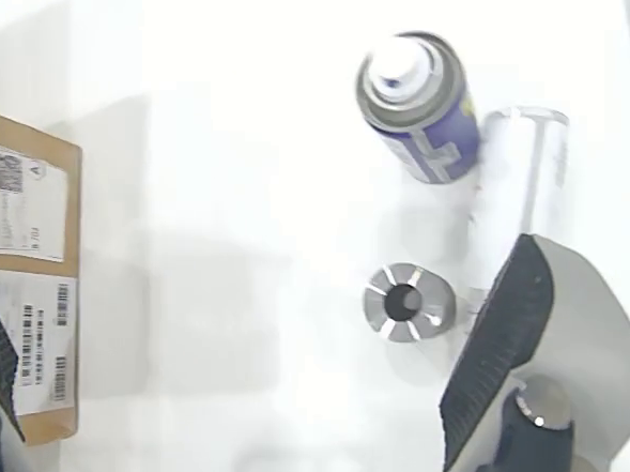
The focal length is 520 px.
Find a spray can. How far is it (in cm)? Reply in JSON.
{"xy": [423, 111], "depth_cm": 20.5}
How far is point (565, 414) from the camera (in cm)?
7.5
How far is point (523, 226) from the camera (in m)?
0.257
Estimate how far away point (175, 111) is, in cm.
39.1
